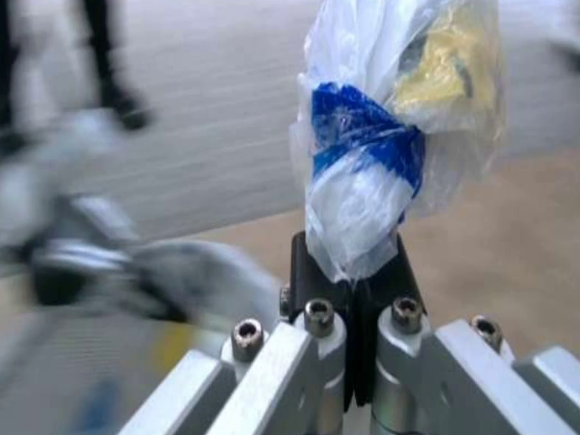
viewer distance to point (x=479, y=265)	69.1 centimetres.
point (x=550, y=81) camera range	120.6 centimetres.
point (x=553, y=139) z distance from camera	96.7 centimetres.
